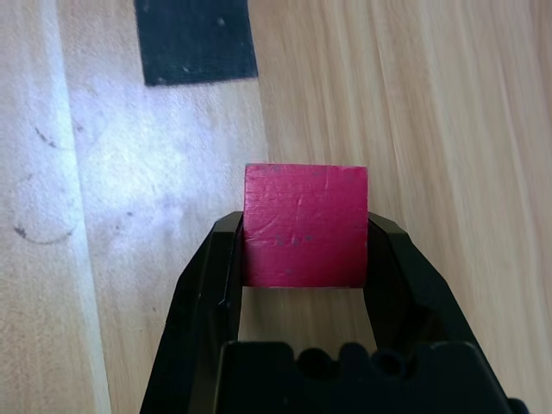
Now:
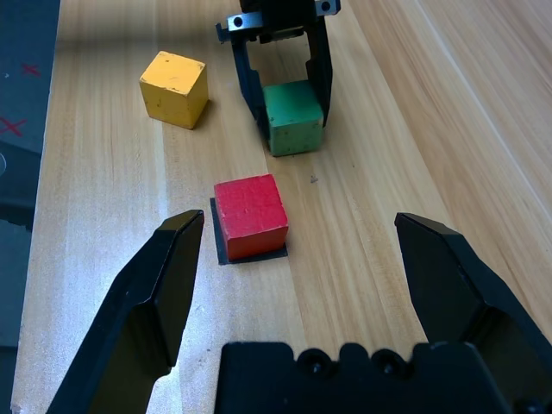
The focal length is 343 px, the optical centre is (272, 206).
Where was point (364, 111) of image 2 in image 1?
out of view
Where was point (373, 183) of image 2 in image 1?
out of view
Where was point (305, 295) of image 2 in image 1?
[280, 139]
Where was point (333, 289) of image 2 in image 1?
[324, 131]
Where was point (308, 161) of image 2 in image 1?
out of view
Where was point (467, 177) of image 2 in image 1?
out of view
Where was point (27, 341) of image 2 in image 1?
out of view
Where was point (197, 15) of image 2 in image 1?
out of view
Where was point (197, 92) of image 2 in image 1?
out of view
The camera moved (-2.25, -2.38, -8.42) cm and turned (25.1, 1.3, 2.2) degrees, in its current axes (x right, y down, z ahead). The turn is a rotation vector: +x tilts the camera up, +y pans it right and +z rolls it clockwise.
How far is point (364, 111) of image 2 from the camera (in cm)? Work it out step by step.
Match in image 1: out of view, so can't triangulate
Depth ~ 32.8 cm
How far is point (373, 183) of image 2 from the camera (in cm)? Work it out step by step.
Match in image 1: out of view, so can't triangulate
Depth ~ 28.8 cm
